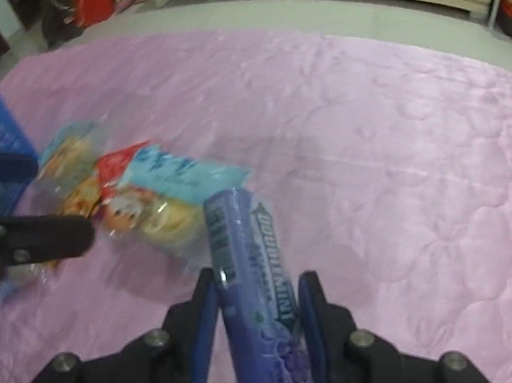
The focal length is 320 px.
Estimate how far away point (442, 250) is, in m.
0.177
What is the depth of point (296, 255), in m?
0.196
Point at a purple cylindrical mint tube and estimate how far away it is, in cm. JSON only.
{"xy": [257, 301], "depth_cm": 9.5}
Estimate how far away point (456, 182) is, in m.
0.201
